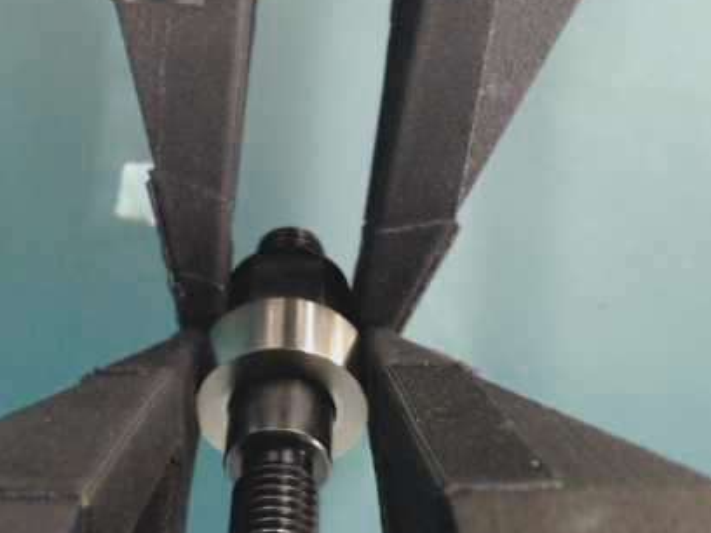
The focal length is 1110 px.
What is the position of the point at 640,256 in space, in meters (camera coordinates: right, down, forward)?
(0.062, -0.002, 0.244)

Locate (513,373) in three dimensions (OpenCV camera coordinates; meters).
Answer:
(0.031, 0.021, 0.222)

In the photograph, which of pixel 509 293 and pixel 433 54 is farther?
pixel 509 293

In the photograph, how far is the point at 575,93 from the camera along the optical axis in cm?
26.2

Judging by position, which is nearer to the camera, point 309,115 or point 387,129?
point 387,129

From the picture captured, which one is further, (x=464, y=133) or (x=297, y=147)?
(x=297, y=147)

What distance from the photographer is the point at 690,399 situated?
0.230m

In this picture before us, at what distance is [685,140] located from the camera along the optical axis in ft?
0.866

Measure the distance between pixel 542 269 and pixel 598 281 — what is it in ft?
0.041

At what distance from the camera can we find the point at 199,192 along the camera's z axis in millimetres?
139

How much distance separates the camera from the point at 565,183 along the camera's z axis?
248 millimetres

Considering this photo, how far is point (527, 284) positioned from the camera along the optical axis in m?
0.233

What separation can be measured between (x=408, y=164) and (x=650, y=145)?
0.455 feet

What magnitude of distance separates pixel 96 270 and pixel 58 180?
0.070 feet

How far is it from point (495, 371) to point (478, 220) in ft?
0.115

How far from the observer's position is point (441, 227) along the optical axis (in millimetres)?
143

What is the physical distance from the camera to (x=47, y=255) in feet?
0.695

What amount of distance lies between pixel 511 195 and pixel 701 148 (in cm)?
5.3

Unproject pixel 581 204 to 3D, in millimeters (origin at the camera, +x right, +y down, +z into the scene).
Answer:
(50, -14, 247)

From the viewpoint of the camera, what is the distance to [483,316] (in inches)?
8.91

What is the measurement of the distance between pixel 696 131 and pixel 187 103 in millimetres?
169
